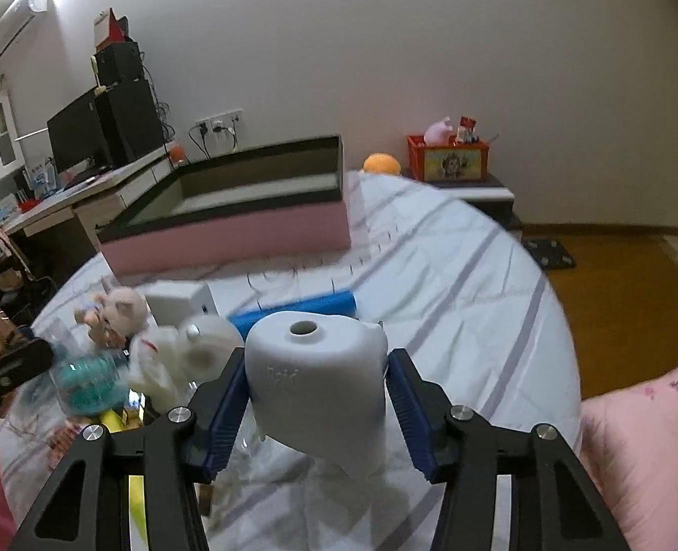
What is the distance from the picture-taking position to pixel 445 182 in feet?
3.825

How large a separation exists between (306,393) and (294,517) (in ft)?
0.239

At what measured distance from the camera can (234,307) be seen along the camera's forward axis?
229 mm

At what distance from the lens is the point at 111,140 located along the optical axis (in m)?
0.947

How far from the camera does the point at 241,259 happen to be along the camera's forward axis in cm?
28.0

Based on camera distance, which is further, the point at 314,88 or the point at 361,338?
the point at 314,88

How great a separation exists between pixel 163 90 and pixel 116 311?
1.485m

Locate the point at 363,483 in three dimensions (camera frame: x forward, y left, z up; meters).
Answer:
(0.115, -0.013, -0.092)

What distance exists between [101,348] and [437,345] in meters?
0.264

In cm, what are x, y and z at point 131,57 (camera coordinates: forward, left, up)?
(87.4, 90.1, 98.7)

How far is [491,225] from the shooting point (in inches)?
11.04

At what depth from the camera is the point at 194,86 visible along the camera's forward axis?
1.128m

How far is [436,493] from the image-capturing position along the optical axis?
4.08 inches

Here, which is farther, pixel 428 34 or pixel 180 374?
pixel 428 34

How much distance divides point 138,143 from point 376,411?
4.699ft

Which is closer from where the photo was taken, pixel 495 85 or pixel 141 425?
pixel 141 425

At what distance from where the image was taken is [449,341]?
174mm

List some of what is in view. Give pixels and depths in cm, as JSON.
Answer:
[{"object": "red crate", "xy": [449, 159], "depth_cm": 112.4}]
